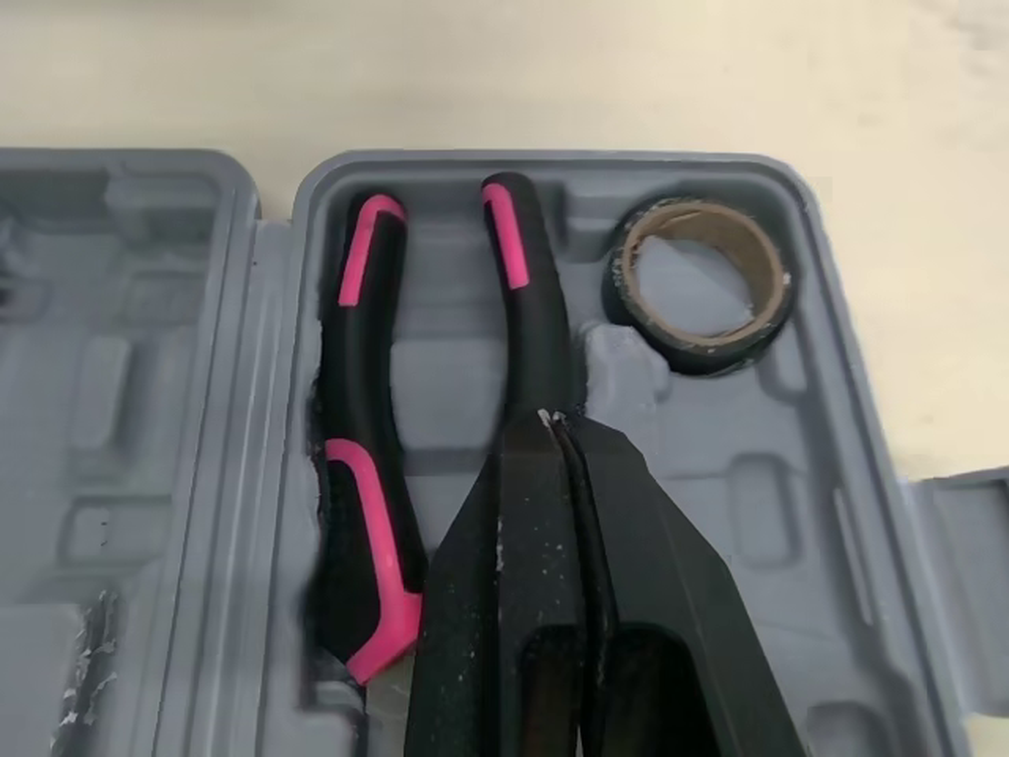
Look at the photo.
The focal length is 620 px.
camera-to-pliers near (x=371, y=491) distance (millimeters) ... 110
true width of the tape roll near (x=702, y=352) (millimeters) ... 42
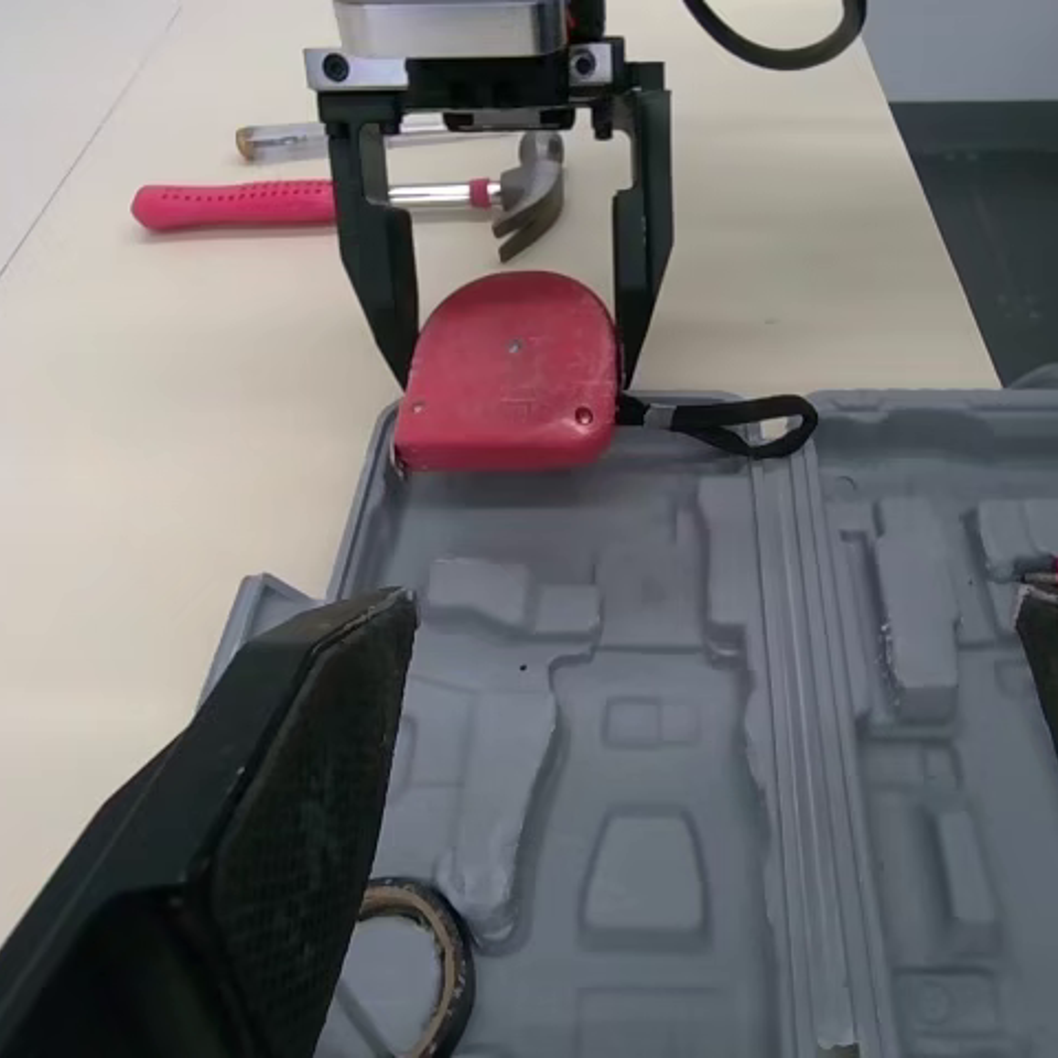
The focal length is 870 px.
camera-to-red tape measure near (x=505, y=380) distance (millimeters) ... 228
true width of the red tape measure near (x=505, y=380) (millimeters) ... 56
